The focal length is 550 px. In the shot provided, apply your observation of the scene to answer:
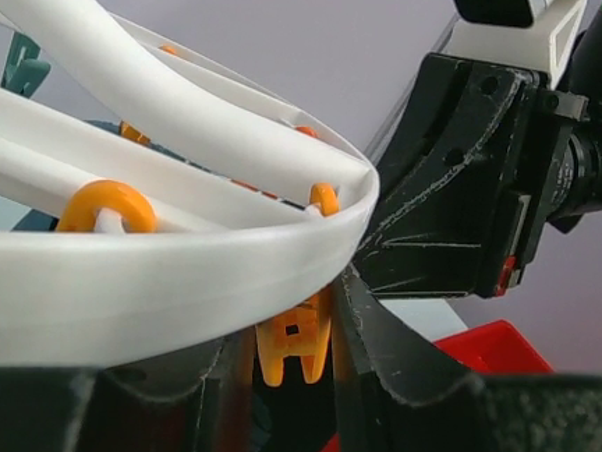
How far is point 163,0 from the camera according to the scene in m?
0.65

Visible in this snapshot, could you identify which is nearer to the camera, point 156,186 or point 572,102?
point 156,186

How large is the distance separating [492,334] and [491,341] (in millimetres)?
17

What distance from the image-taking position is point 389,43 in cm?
93.6

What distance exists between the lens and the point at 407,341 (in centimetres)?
8.9

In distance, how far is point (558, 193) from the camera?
0.856 feet

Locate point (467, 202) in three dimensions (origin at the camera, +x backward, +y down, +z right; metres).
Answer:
(-0.239, -0.011, 0.071)

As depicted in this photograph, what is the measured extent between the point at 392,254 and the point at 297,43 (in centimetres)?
66.1

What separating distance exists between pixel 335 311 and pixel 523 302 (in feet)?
2.94

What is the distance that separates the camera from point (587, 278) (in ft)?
2.81

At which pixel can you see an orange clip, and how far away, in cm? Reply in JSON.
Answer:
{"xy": [294, 349], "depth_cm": 13.1}

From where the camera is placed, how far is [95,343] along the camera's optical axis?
82 millimetres

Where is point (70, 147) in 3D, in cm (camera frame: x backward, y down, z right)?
(-10.8, -1.6, -4.6)

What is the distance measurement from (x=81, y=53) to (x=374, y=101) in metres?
0.95

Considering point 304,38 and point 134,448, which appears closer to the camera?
point 134,448

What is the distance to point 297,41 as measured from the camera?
81.7 centimetres

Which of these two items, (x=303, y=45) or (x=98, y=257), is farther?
(x=303, y=45)

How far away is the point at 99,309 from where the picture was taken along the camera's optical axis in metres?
0.08
